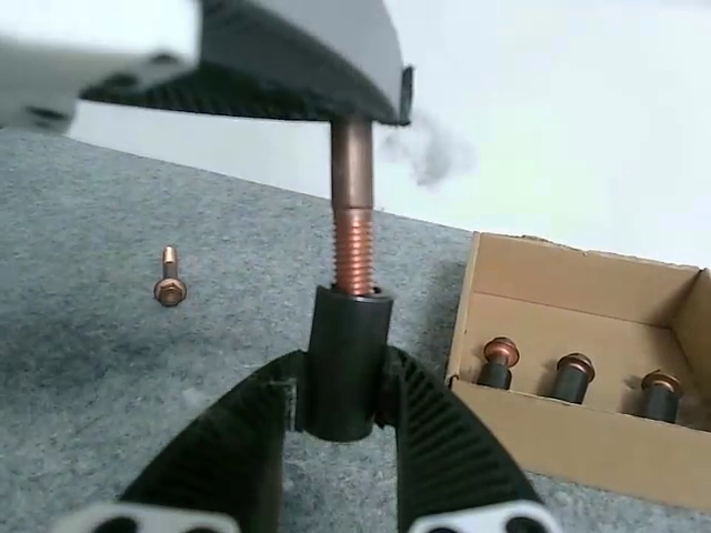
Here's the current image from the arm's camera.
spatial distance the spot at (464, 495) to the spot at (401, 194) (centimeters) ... 41.5
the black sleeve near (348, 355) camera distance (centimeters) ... 11.3
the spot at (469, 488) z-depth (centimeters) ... 8.3
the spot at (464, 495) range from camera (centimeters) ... 8.2
